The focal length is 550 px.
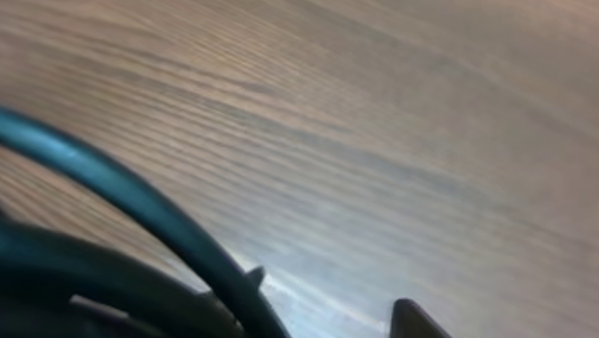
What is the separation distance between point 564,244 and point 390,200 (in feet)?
0.424

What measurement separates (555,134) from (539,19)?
114mm

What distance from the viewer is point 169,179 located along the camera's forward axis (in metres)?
0.389

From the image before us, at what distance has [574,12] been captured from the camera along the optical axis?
48.4 cm

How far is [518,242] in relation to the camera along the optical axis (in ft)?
1.305

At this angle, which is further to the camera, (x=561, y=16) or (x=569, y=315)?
(x=561, y=16)

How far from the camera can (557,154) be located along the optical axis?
16.85 inches

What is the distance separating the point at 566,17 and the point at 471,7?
8.7 centimetres

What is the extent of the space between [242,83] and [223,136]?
1.85 inches

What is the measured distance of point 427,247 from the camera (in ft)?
1.277

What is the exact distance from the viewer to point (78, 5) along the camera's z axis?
435 millimetres

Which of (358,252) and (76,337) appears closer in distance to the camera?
(76,337)

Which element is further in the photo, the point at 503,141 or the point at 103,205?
the point at 503,141

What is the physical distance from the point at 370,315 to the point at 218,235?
0.114 m

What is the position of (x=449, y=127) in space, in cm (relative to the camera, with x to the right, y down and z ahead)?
(11.7, -3.3, 42.7)

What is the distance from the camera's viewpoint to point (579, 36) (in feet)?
1.556

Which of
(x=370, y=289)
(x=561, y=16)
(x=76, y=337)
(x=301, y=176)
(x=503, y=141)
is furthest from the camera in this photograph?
(x=561, y=16)

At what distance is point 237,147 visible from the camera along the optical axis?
1.321 feet

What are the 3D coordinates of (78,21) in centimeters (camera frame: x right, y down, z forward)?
(-17.8, -11.9, 42.9)

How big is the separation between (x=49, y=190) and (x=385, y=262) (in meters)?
0.236

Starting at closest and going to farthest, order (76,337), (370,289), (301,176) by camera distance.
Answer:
(76,337), (370,289), (301,176)

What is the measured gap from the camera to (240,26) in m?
0.442

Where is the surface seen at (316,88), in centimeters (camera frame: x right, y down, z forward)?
(1.3, -6.3, 42.8)
